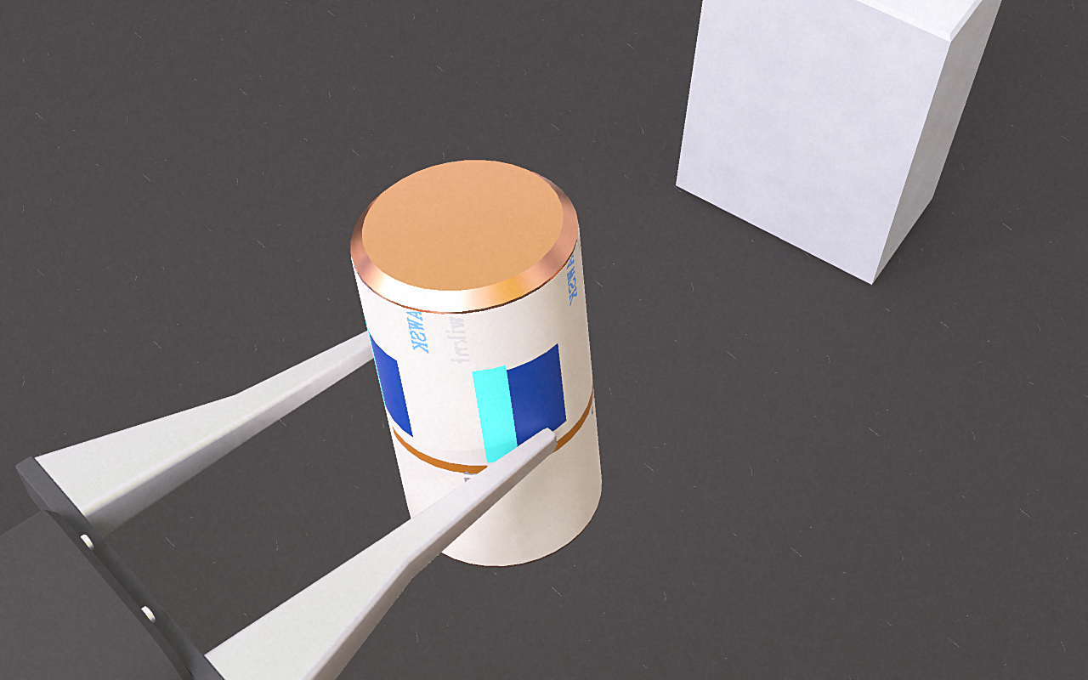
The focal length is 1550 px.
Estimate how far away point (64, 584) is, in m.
0.416
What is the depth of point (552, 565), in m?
1.407
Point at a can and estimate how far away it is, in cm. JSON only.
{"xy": [483, 348], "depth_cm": 43.2}
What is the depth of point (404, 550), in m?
0.431
